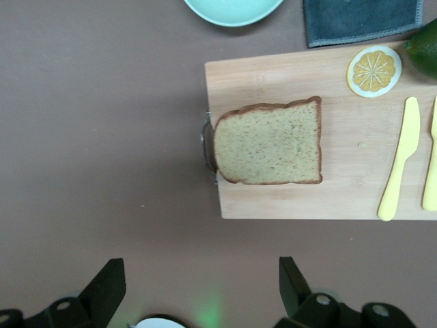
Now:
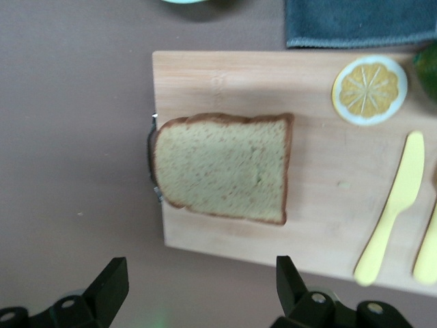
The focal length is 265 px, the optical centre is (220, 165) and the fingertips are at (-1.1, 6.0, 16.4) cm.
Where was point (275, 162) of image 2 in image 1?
[310, 134]
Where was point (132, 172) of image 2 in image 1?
[189, 162]
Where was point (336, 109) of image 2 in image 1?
[351, 88]
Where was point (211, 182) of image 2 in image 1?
[261, 158]
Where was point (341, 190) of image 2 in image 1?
[361, 149]
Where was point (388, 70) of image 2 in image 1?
[386, 54]
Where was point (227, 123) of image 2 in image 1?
[271, 109]
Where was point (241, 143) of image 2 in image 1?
[283, 123]
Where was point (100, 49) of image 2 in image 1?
[157, 66]
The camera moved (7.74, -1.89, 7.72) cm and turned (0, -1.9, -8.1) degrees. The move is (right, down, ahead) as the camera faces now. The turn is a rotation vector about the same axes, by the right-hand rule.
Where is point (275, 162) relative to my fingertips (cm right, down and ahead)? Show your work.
Match in image 1: (310, 134)
Lens distortion: small
Corrected for the turn = (310, 134) rotated by (0, 1.9, 8.1) degrees = (323, 147)
Shift in x = 323 - 275 = 48 px
Pixels from centre = 323 - 220 = 103 px
Depth = (focal length * move right - pixels from centre * move ahead) / shift = (265 * 7.74 - 103 * 7.72) / 48 = (2051.1 - 795.16) / 48 = 1255.94 / 48 = 26.2 cm
Right of the camera = (x - centre x) * depth / focal length = (275 - 220) * 26.2 / 265 = 5.4 cm
Down from the camera = (y - centre y) * depth / focal length = (162 - 165) * 26.2 / 265 = -0.3 cm
From the fingertips = (right, down, depth) - fingertips = (5.4, -0.3, 26.2) - (-1.1, 6.0, 16.4) = (6.5, -6.3, 9.8) cm
Between the fingers? no
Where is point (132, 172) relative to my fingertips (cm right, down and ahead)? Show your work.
Match in image 1: (189, 162)
Lens distortion: small
Corrected for the turn = (189, 162) rotated by (0, 1.9, 8.1) degrees = (199, 158)
Shift in x = 199 - 132 = 67 px
Pixels from centre = 199 - 220 = -21 px
Depth = (focal length * move right - pixels from centre * move ahead) / shift = (265 * 7.74 - (-21) * 7.72) / 67 = (2051.1 - (-162.12)) / 67 = 2213.22 / 67 = 33.0 cm
Right of the camera = (x - centre x) * depth / focal length = (132 - 220) * 33.0 / 265 = -11.0 cm
Down from the camera = (y - centre y) * depth / focal length = (172 - 165) * 33.0 / 265 = 0.9 cm
From the fingertips = (right, down, depth) - fingertips = (-11.0, 0.9, 33.0) - (-1.1, 6.0, 16.4) = (-9.9, -5.1, 16.6) cm
Between the fingers? no
